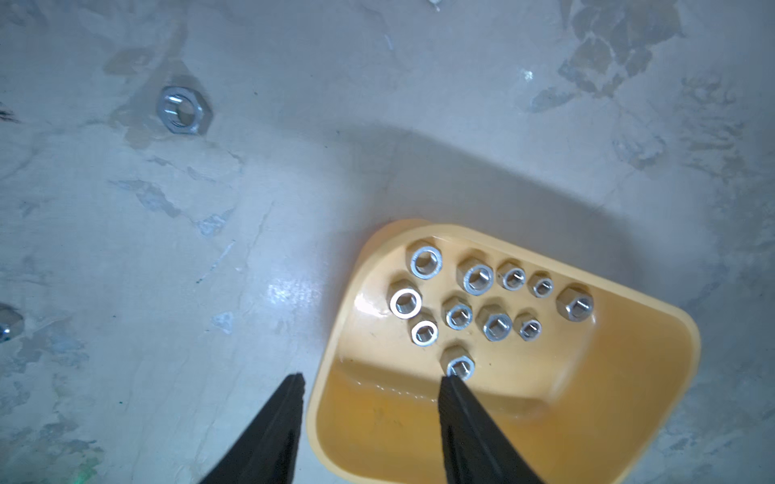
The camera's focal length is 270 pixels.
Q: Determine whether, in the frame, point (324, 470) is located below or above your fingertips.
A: Below
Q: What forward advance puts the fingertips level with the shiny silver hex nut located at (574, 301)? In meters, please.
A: 0.111 m
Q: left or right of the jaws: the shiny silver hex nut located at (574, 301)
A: Right
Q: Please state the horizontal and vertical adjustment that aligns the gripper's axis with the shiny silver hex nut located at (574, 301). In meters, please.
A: Right 0.161 m, down 0.056 m
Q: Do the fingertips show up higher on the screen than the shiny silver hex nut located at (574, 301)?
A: No
